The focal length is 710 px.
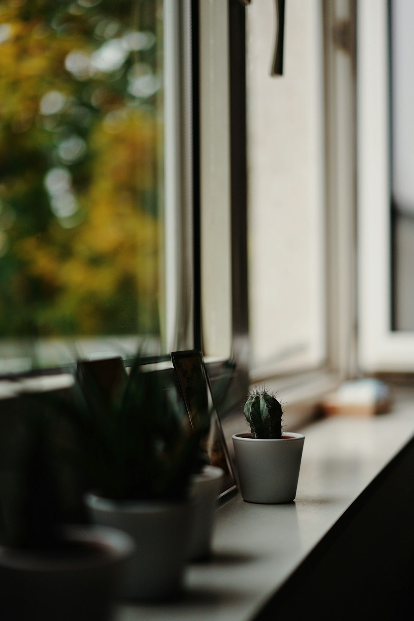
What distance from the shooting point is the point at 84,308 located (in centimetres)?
90

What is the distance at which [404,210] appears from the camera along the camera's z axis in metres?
2.54

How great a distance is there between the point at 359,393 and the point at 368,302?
574mm

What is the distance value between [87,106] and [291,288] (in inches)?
49.0

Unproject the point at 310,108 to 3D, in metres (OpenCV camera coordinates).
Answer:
(0.33, -0.64, 2.24)

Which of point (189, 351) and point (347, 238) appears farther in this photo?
point (347, 238)

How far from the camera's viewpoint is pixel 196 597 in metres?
0.62

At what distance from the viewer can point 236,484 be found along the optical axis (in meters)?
1.05

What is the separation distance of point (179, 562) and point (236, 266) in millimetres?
827

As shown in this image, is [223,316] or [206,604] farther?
[223,316]

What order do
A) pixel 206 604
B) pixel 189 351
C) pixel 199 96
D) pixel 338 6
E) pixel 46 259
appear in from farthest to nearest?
pixel 338 6 → pixel 199 96 → pixel 189 351 → pixel 46 259 → pixel 206 604

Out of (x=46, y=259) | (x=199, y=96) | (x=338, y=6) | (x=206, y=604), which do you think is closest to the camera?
(x=206, y=604)

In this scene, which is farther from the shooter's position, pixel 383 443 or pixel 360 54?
pixel 360 54

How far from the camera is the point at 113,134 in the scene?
102cm

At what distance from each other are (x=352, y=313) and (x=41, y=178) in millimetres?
1774

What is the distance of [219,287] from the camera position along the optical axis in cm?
135

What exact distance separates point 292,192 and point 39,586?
176cm

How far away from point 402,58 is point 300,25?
570mm

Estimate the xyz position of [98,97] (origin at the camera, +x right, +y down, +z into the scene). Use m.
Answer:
(-0.15, -0.29, 0.96)

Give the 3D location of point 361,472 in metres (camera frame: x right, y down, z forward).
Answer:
(0.27, 0.28, 1.22)

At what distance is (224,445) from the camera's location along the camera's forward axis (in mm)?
993

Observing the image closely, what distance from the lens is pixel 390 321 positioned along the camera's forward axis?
99.2 inches

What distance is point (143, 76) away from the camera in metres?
1.12
